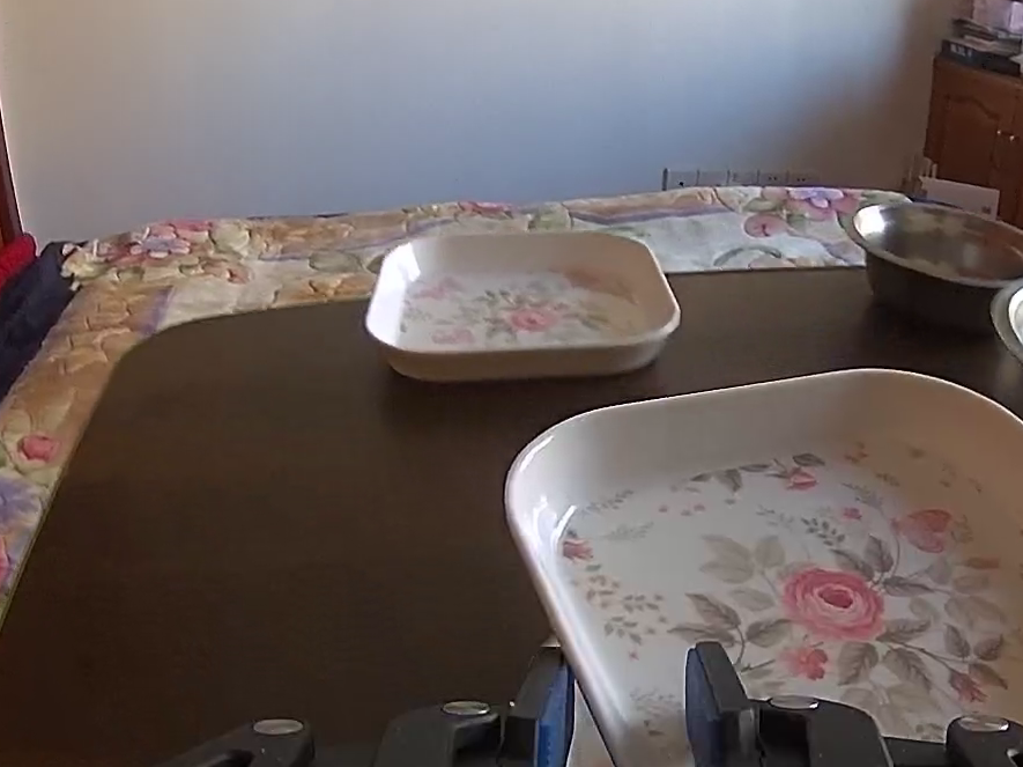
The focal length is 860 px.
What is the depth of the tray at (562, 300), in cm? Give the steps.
Actual span ≈ 15.1 cm
Edges: (367, 310), (674, 299)
Span in the image = √((674 − 367)² + (310 − 299)²) = 307 px
Depth = focal length × actual span / span in the image = 860 × 15.1 / 307 = 42.3 cm
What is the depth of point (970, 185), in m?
2.007
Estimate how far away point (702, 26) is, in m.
1.949
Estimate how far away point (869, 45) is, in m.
2.057
